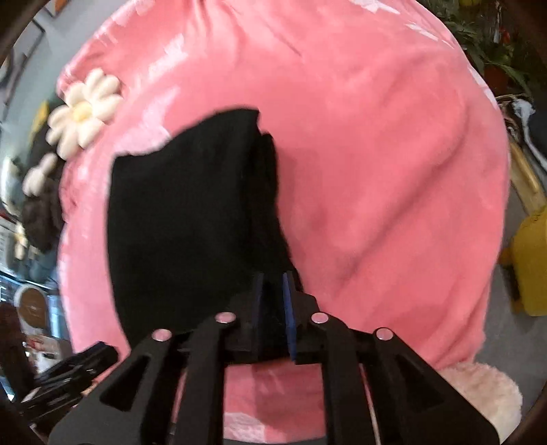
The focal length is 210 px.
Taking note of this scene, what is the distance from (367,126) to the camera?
0.658ft

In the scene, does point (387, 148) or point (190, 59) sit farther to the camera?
point (190, 59)

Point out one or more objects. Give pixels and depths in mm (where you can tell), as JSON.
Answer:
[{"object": "black garment", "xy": [191, 223], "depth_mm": 176}, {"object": "white daisy cushion", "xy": [84, 113]}]

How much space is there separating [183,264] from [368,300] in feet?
0.542

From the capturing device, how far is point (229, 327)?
71 mm

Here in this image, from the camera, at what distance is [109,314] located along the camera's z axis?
22.9 centimetres

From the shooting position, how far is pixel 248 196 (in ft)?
0.578

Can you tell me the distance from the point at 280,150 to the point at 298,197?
63 millimetres

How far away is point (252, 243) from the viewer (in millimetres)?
165

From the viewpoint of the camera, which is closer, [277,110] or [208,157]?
[208,157]

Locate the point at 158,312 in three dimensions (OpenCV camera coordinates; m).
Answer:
(-0.107, 0.086, 0.163)

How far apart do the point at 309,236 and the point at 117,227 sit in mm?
208

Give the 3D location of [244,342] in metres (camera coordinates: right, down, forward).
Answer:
(-0.010, 0.044, 0.066)

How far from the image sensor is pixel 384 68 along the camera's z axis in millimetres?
198

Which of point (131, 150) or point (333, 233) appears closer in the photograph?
point (333, 233)

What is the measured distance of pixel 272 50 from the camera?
0.339 metres

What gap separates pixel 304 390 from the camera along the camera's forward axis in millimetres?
142

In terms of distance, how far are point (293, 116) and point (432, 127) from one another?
0.173 metres
